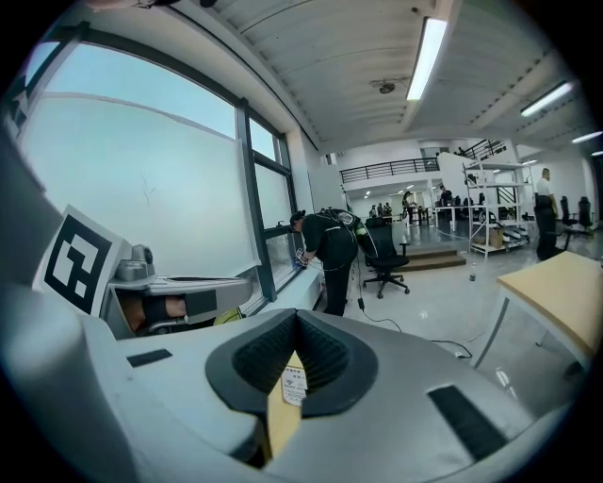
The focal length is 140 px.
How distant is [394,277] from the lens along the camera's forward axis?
1.824 metres

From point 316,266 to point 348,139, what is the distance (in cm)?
271.3

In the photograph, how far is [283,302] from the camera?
130.1 centimetres

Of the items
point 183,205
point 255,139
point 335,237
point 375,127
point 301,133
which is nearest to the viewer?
point 183,205

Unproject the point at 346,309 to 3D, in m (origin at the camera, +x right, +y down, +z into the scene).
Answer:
(0.572, 0.787, 1.522)

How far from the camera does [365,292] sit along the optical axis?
1776 mm

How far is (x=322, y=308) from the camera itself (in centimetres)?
165.6

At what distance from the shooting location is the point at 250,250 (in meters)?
1.278

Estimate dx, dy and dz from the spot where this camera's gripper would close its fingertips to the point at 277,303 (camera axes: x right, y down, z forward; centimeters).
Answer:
(-18.1, 52.9, 118.7)

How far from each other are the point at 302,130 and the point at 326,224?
1.892m

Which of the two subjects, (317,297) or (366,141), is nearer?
(317,297)

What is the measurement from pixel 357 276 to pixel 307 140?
2.530 meters

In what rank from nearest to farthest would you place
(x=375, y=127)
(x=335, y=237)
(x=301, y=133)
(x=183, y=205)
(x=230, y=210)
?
(x=183, y=205) < (x=230, y=210) < (x=335, y=237) < (x=301, y=133) < (x=375, y=127)

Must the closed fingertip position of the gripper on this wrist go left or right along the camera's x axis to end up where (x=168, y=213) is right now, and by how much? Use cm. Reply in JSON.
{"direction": "left", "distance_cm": 73.9}

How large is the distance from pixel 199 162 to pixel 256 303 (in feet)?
4.101

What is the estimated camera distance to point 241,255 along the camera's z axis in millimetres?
1178

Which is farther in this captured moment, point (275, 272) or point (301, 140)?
point (301, 140)

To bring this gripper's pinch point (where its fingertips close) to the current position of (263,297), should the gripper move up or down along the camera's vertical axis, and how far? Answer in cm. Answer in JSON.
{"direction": "down", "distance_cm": 49.1}

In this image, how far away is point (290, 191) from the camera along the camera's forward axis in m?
2.006

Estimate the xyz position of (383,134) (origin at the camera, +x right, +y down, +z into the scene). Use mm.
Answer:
(1765, -2199, 2220)

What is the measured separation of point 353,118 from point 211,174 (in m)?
2.586

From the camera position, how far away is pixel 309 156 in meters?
2.144

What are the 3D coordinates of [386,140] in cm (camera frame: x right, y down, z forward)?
(186.6, -213.3, 229.9)

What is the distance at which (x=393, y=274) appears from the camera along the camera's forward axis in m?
2.027

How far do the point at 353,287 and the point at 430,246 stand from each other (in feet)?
6.751

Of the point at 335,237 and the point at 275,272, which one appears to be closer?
the point at 335,237

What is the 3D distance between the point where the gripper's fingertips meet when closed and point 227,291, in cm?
5.7
